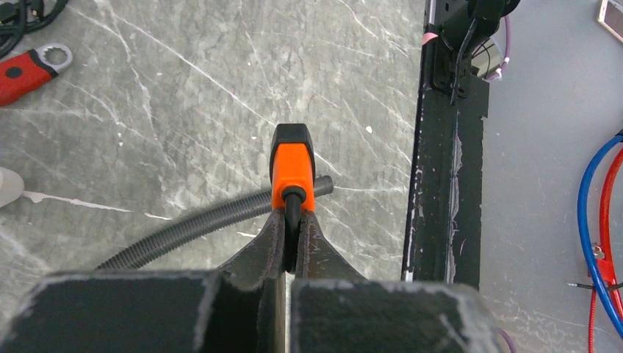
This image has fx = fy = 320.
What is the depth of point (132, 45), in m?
0.367
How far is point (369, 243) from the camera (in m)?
0.409
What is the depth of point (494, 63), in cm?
53.3
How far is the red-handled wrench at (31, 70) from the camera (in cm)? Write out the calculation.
True span ≈ 3.6 cm
Opposite edges: (24, 53), (39, 86)
Apparent span = √((39 − 24)² + (86 − 53)²) = 36 px
Distance = focal length × true span / apparent span = 320 × 3.6 / 36 = 32.0 cm
